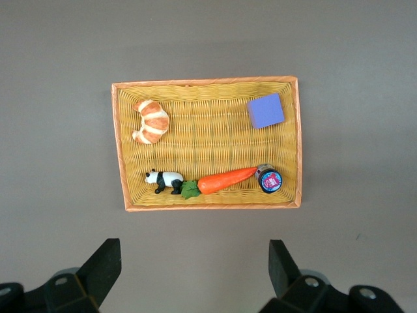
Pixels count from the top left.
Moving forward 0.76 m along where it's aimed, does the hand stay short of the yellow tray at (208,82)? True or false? false
